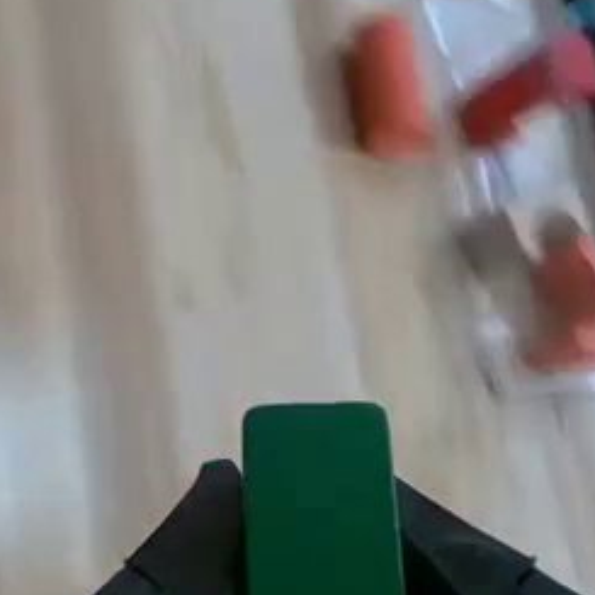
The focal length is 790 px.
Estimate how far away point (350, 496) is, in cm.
8.0
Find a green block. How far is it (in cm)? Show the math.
Position in the image: (321, 535)
Endpoints: (247, 540), (399, 533)
Size in pixels = sqrt((399 - 247)^2 + (540 - 533)^2) = 152 px
Real size ≈ 1.5 cm
Distance = focal length * real size / size in pixels = 790 * 1.5 / 152 = 7.8 cm
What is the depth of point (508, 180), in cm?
44.5
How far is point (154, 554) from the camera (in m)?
0.078
